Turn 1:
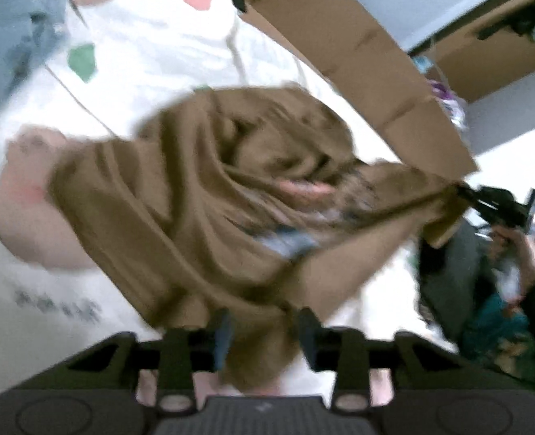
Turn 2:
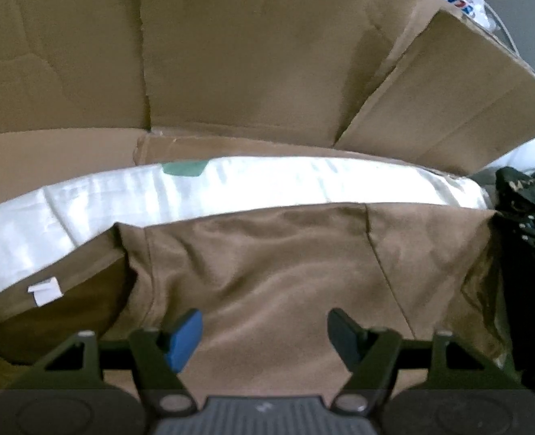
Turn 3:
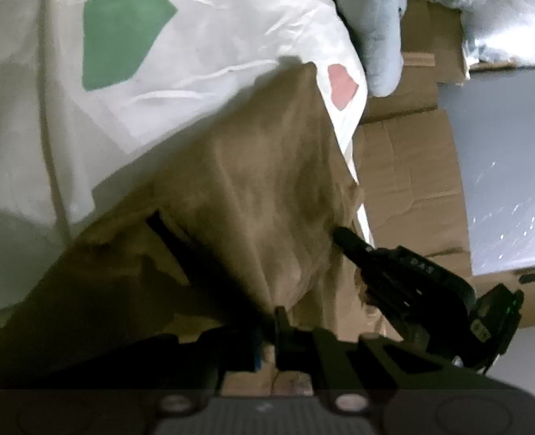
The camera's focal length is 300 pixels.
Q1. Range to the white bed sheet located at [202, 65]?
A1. about 15.9 cm

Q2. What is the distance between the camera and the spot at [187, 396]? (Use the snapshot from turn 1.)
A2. about 5.9 cm

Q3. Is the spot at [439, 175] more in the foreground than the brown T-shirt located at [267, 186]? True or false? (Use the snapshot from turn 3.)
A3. false

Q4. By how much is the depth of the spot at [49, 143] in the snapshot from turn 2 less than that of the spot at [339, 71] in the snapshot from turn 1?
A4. 40.8 cm

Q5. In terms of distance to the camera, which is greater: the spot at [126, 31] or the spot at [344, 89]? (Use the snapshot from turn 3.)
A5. the spot at [344, 89]

